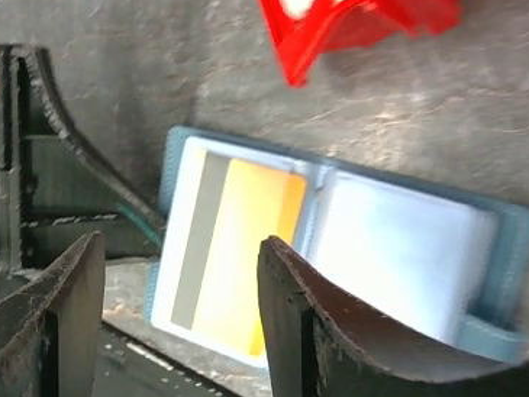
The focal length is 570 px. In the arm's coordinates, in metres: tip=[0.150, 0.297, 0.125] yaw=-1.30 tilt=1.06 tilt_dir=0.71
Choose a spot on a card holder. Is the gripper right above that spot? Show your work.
Card holder: pixel (408, 246)
Going straight down, the gripper lands at: (333, 228)
Gap right in the picture ~ 0.031 m
Gap up in the picture ~ -0.005 m
Picture right, in the arm's axes = (cos(yaw), sin(yaw)) = (cos(-1.30), sin(-1.30)) = (0.267, -0.964)
Picture up, in the arm's axes = (-sin(yaw), cos(yaw)) = (0.964, 0.267)
Move = gap right * picture right + gap up * picture up = 0.031 * (0.267, -0.964) + (-0.005) * (0.964, 0.267) = (0.003, -0.031) m
Goal = tip + move = (0.150, 0.297) + (0.003, -0.031) = (0.153, 0.266) m
Distance to move = sqrt(0.003**2 + (-0.031)**2) = 0.031 m
Lined up (within 0.02 m)? 0.031 >= 0.02, so no
